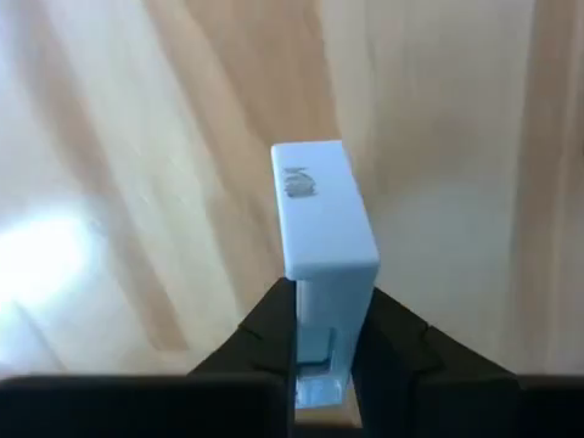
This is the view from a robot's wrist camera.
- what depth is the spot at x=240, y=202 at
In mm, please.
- Relative to the camera, the spot at x=240, y=202 sits at a depth of 120 mm.
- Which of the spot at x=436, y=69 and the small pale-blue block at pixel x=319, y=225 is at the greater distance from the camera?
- Between the small pale-blue block at pixel x=319, y=225 and the spot at x=436, y=69, the one that lies farther from the camera is the spot at x=436, y=69.
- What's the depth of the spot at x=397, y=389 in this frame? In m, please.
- Relative to the camera, the spot at x=397, y=389 sits at a depth of 0.063 m.
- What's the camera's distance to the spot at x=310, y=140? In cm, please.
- From where the picture was taken, the spot at x=310, y=140 is about 10.6 cm away.
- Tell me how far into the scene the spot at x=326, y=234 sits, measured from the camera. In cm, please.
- In this image, the depth of the spot at x=326, y=234 is roughly 7.0 cm.
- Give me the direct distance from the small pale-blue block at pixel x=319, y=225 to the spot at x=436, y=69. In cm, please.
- From the small pale-blue block at pixel x=319, y=225 to the spot at x=436, y=69 it is 5.1 cm.
